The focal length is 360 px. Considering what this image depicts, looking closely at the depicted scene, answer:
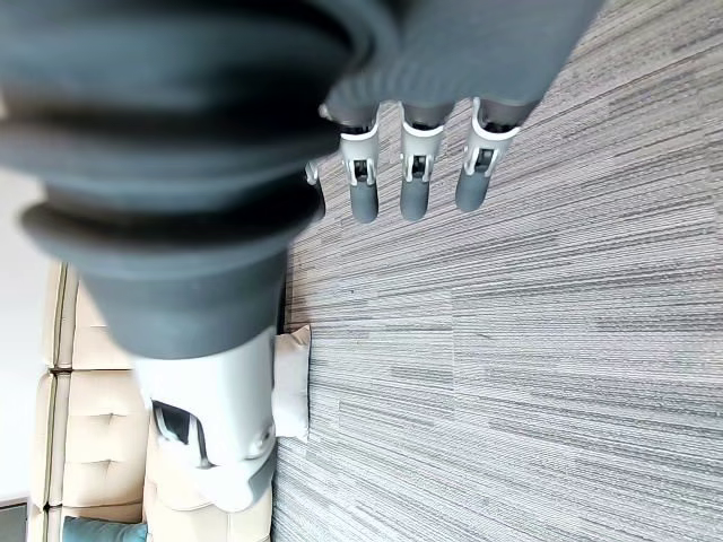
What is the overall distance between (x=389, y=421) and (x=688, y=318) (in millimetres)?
643

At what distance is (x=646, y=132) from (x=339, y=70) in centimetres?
69.6

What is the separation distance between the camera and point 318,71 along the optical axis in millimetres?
51

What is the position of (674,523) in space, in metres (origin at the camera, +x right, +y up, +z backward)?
(0.461, -0.332, -0.492)

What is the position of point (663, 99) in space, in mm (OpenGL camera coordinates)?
(469, 279, -525)

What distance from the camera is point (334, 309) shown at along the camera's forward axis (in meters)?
1.128

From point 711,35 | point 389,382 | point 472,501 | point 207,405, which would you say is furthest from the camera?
point 389,382

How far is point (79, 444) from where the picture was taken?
1469 mm

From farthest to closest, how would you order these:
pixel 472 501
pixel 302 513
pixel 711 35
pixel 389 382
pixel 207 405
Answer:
pixel 302 513
pixel 389 382
pixel 472 501
pixel 711 35
pixel 207 405

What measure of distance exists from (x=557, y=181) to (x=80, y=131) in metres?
0.742

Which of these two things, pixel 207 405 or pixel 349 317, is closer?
pixel 207 405

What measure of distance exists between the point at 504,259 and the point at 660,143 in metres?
0.285

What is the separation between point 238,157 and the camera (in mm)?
46

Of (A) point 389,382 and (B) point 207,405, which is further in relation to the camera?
(A) point 389,382

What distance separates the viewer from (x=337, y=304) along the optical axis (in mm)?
1124

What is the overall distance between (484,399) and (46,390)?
5.618ft

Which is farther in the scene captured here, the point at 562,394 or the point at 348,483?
the point at 348,483

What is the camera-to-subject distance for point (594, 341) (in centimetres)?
58.6

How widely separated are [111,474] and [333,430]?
1.071 m

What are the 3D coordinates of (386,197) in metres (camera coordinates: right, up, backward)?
(0.109, 0.250, -0.979)

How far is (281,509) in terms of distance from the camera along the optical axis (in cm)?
129.2

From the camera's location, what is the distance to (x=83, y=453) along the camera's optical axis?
4.808 ft

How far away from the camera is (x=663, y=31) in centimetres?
51.9
